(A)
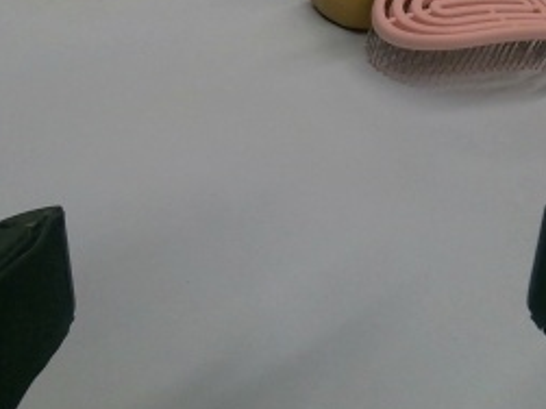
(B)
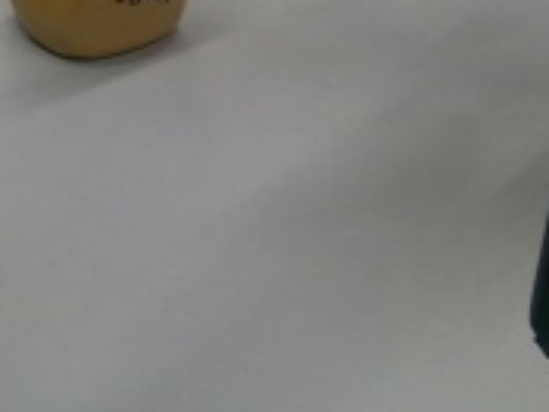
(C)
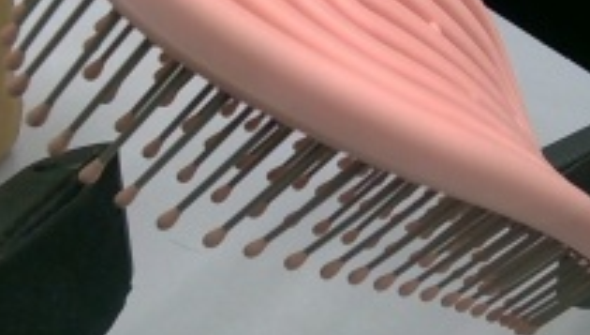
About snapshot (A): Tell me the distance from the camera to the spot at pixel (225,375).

Roughly 136 mm from the viewpoint.

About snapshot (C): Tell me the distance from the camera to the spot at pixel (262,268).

I'd say 247 mm.

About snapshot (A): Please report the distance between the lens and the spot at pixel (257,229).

About 176 mm from the camera.

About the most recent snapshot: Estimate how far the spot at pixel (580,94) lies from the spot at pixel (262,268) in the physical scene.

I get 297 mm.

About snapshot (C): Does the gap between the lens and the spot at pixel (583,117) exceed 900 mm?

no

